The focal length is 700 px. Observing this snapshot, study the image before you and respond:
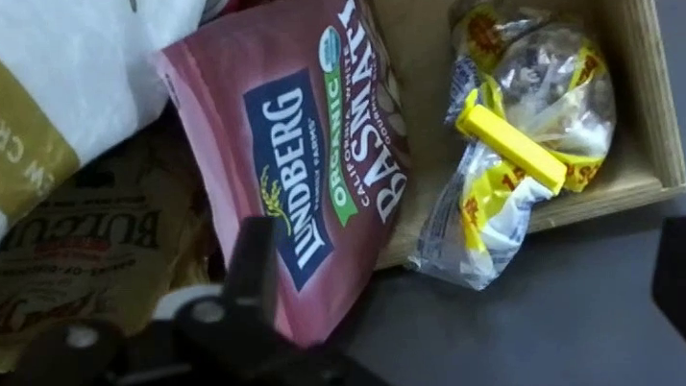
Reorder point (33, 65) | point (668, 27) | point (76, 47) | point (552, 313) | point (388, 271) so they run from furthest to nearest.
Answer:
point (668, 27) > point (388, 271) > point (552, 313) > point (76, 47) > point (33, 65)

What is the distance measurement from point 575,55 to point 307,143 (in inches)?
5.30

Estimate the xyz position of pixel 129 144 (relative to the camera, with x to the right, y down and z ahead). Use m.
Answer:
(-0.114, -0.026, 0.372)

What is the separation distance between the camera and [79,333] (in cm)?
10.6

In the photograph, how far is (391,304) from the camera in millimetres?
354

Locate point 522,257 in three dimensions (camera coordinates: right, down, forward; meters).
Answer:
(0.090, 0.032, 0.357)

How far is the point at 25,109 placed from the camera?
0.493 feet

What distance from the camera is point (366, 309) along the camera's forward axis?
1.170ft

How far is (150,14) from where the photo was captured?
0.760ft

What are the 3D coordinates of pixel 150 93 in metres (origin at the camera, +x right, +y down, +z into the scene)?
(-0.062, -0.032, 0.223)

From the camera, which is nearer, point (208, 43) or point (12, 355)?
point (208, 43)

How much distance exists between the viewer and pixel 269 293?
145 mm

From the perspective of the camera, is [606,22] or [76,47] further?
[606,22]

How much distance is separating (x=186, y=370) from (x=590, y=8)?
0.33 meters

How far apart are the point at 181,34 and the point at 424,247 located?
16.1 cm

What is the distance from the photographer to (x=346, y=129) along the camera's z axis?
312 mm

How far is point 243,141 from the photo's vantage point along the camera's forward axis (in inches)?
9.67

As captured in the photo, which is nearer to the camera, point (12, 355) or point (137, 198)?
point (12, 355)

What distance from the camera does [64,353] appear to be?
102 mm

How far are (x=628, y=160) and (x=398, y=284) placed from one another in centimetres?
12.9

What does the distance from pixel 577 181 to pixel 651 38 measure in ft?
0.23

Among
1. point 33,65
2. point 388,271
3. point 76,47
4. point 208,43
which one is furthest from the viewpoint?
point 388,271

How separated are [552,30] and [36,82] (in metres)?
0.26
